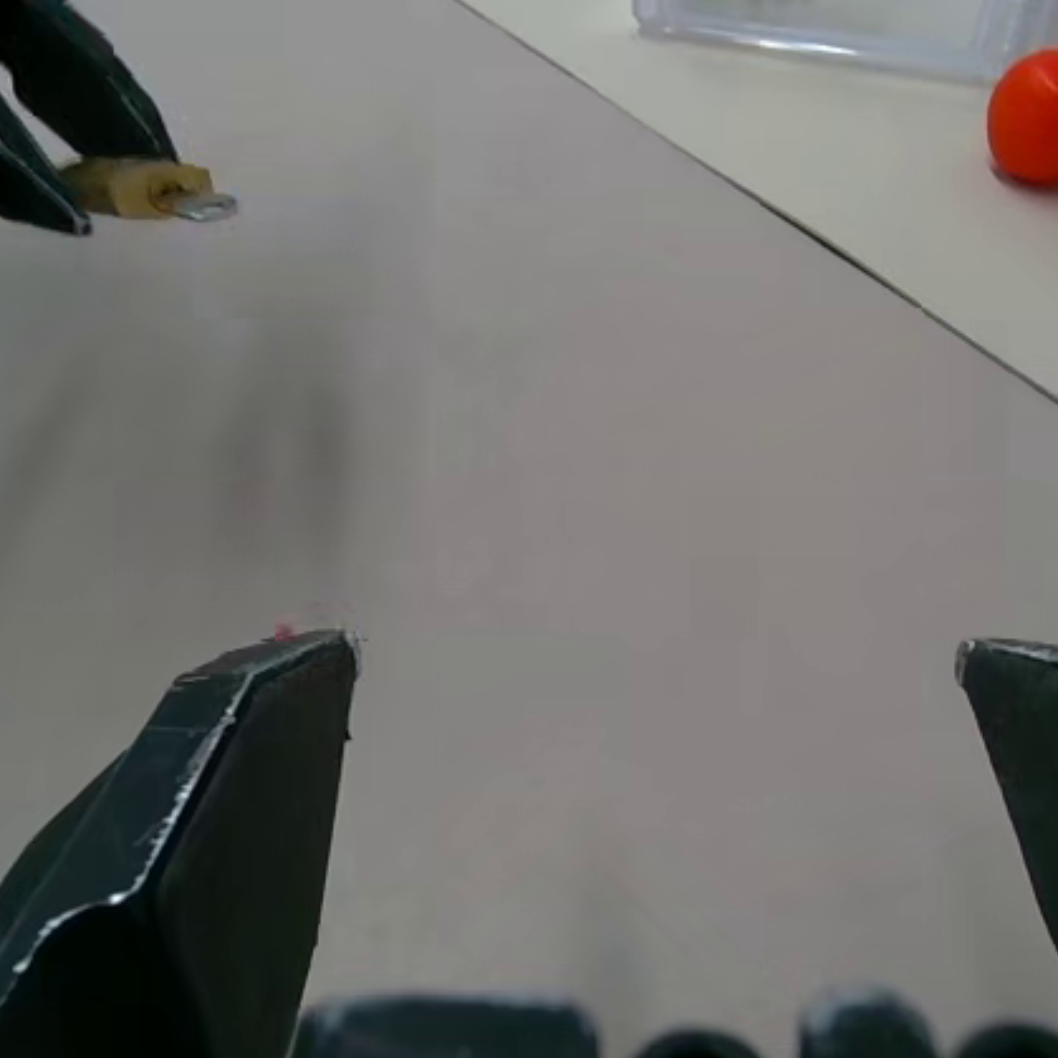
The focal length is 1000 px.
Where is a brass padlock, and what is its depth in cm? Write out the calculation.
Location: (112, 185)
Edges: (68, 186), (217, 192)
Size in pixels = √((217 − 68)² + (192 − 186)²) = 149 px
Physical size ≈ 2.9 cm
Distance = focal length × physical size ÷ size in pixels = 1000 × 2.9 ÷ 149 = 19.5 cm
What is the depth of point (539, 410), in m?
0.27
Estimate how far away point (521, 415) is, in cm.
27.0
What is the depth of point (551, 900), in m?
0.19
